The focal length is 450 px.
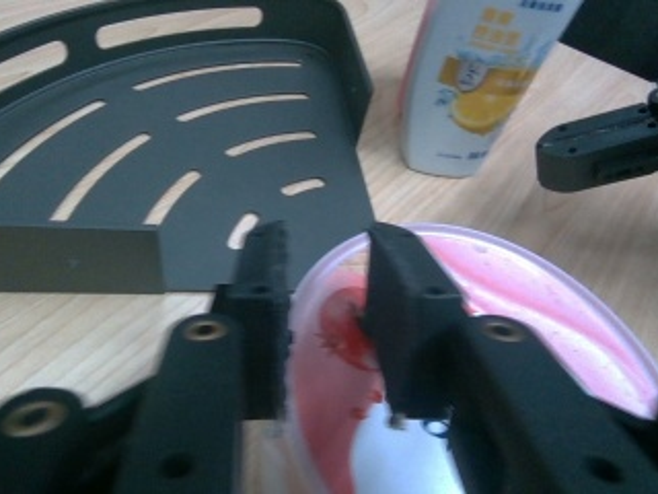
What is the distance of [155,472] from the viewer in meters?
0.04

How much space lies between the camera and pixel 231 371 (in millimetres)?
61

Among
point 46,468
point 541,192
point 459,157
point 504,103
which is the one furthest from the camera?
point 541,192

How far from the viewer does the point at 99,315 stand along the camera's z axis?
0.542 ft

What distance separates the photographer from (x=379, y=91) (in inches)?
12.35

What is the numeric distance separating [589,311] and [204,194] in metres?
0.17

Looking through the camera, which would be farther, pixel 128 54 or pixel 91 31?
pixel 128 54

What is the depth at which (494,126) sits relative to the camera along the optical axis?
0.800ft

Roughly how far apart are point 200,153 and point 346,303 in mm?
167

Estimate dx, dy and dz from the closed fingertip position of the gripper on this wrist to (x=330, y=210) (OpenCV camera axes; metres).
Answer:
(0.001, -0.025, 0.113)

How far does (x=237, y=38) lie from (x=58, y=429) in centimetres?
31.1

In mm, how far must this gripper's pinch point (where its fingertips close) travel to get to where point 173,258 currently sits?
100

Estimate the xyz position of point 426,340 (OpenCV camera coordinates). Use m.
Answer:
(0.016, 0.015, 0.075)

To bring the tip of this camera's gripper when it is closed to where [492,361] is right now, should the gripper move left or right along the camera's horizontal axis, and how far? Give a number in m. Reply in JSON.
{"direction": "right", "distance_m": 0.023}

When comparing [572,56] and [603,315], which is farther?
[572,56]

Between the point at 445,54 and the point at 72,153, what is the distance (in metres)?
0.19

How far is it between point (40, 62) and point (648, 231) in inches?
14.83

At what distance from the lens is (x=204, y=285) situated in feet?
0.60

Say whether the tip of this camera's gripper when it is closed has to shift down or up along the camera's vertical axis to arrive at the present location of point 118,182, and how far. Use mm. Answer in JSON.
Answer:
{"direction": "up", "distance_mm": 38}

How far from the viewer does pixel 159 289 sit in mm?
175

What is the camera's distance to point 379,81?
324 mm

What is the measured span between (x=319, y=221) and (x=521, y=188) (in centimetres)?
13.2

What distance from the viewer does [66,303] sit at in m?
0.17

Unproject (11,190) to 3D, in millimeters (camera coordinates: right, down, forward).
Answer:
(-147, -26, 191)

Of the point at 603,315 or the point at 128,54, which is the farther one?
the point at 128,54

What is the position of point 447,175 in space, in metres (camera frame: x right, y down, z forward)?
(0.068, -0.041, 0.266)

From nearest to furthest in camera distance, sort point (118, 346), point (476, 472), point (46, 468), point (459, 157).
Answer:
1. point (46, 468)
2. point (476, 472)
3. point (118, 346)
4. point (459, 157)
